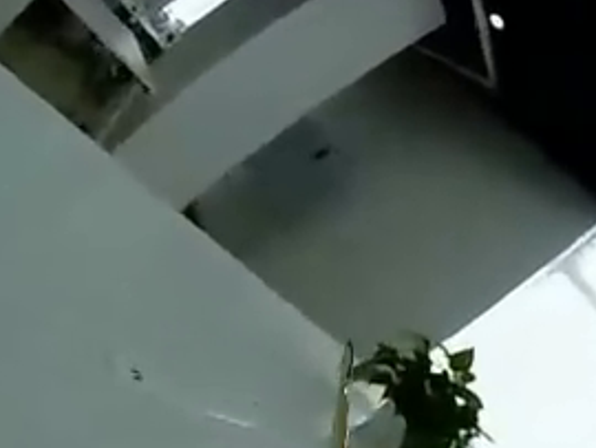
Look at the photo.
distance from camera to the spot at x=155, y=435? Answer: 0.4 metres
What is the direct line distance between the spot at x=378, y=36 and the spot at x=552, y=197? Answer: 1.5 metres
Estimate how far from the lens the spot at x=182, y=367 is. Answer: 0.6 metres
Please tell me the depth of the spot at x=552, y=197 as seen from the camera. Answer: 2.6 metres
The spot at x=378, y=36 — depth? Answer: 2.7 metres
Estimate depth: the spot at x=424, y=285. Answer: 2.7 metres
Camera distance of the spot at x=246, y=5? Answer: 2.7 metres
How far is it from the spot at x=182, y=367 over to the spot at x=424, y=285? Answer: 2.3 metres
